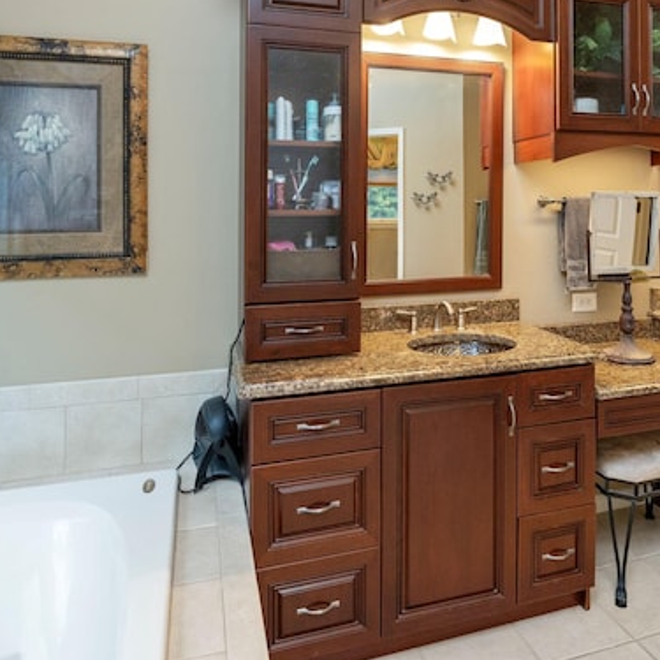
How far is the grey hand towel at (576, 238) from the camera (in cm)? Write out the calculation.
Endpoints: (574, 196), (574, 290)
Real size ≈ 40.2 cm
Apparent size = 290 - 196 = 94 px
Focal length ≈ 600 px
Depth = focal length × real size / apparent size = 600 × 40.2 / 94 = 256.6 cm
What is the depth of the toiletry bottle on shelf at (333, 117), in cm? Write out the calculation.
Endpoints: (332, 93), (332, 142)
Real size ≈ 15.9 cm
Apparent size = 142 - 93 = 49 px
Depth = focal length × real size / apparent size = 600 × 15.9 / 49 = 194.7 cm
